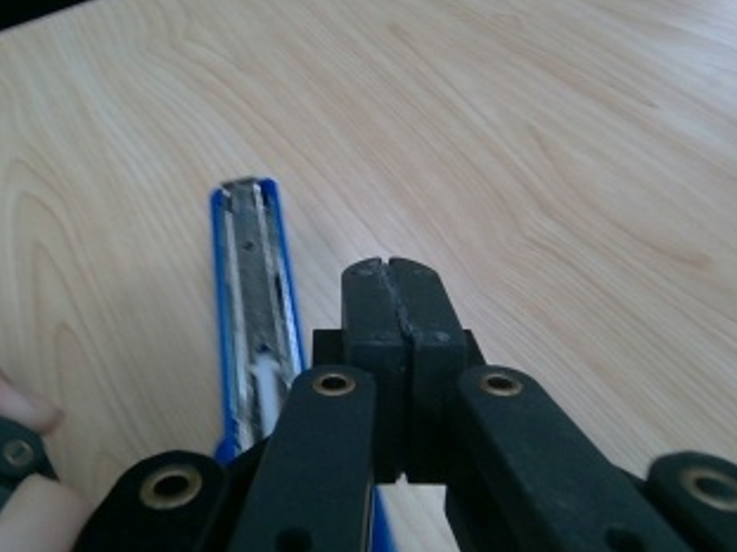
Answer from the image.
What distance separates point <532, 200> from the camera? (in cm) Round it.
22cm.
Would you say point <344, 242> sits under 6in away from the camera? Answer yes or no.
No.
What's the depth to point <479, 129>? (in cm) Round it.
25cm.
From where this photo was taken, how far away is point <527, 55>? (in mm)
283mm.
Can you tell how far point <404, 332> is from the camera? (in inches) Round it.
3in.
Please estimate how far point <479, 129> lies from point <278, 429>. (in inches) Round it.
9in.
